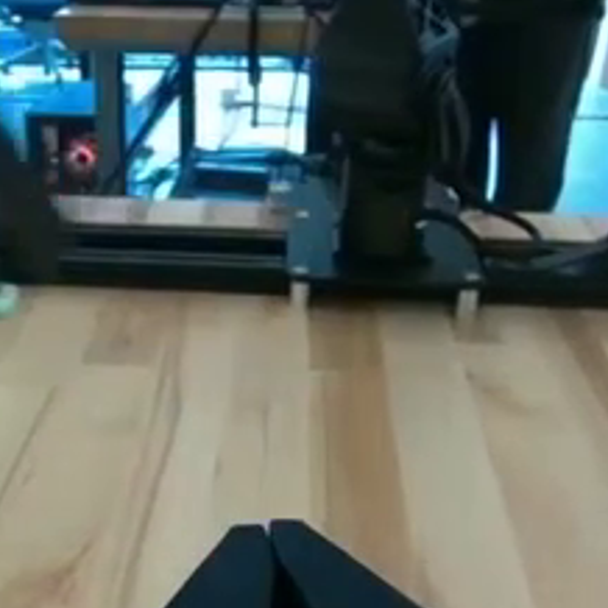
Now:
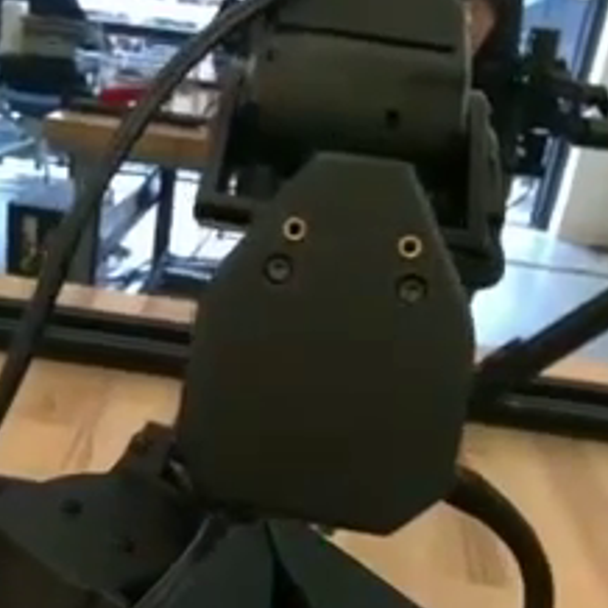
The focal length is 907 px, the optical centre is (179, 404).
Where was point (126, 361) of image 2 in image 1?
[198, 280]
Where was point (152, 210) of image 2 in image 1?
[174, 103]
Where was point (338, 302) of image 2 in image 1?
moved
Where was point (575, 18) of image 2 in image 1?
out of view
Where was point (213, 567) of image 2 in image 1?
on the gripper
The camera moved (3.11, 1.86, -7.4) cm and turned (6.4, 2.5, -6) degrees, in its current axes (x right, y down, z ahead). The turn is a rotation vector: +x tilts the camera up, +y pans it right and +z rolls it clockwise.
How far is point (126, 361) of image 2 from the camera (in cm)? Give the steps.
Match in image 1: (198, 280)
Lens distortion: small
With the camera's turn undone = (198, 280) rotated by (-6.4, -2.5, 6) degrees = (166, 382)
Shift in x = 166 - 126 = 40 px
Pixels from centre = 166 - 179 = -13 px
Depth = (focal length · move right - pixels from centre · move ahead) / shift = (907 · 3.11 - (-13) · (-7.4)) / 40 = (2820.77 - 96.2) / 40 = 2724.57 / 40 = 68.1 cm
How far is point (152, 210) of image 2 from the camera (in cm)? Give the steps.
Match in image 1: (174, 103)
Lens distortion: small
With the camera's turn undone = (174, 103) rotated by (-6.4, -2.5, 6) degrees = (161, 211)
Shift in x = 161 - 152 = 9 px, too small to triangulate
Depth by eye ≈ 311.9 cm
